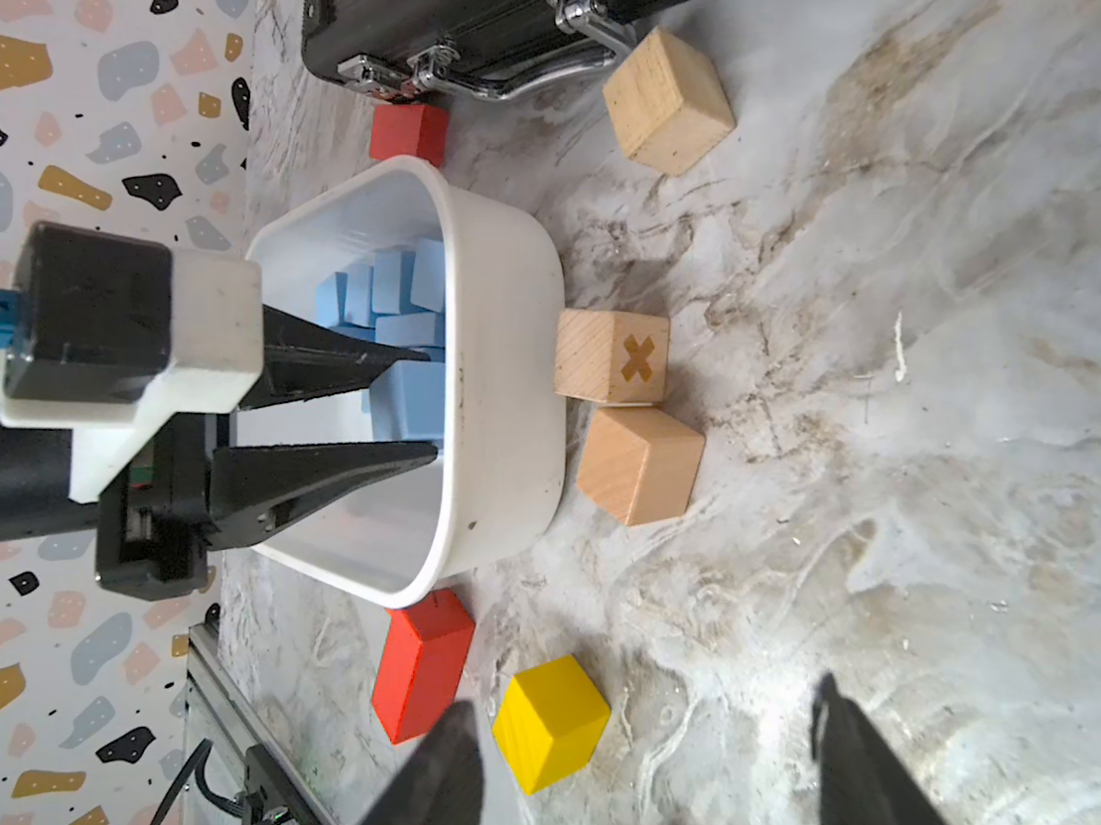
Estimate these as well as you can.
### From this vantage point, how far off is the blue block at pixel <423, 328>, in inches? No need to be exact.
Depth: 12 inches.

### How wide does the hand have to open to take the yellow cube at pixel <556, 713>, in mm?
Looks like 41 millimeters.

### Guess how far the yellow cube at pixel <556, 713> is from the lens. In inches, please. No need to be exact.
Roughly 10 inches from the viewpoint.

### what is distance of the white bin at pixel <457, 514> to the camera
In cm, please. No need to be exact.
23 centimeters.

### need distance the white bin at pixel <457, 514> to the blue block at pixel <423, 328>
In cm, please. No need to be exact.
They're about 11 centimeters apart.

